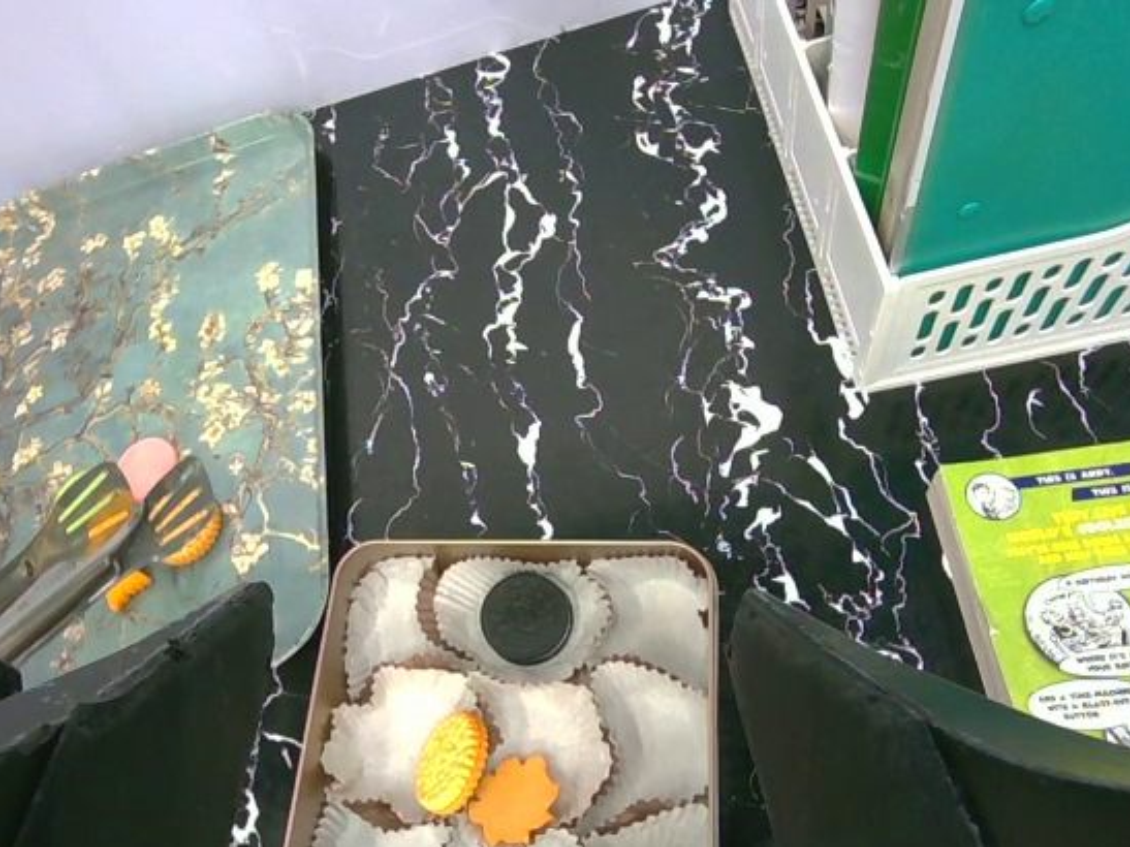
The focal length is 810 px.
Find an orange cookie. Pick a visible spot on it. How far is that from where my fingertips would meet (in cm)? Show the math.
Where the fingertips would meet: at (492, 610), depth ≈ 14.9 cm
Orange cookie: at (455, 755), depth ≈ 37.3 cm
Ahead = object depth − fingertip depth = 37.3 − 14.9 = 22.4 cm
Right of the fingertips ≈ -2.0 cm
Down from the fingertips ≈ 9.6 cm
Distance = √(ahead² + right² + down²) = √(22.4² + (-2.0)² + 9.6²) = 24.5 cm
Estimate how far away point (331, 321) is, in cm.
54.5
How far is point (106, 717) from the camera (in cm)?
9.0
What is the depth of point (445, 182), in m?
0.571
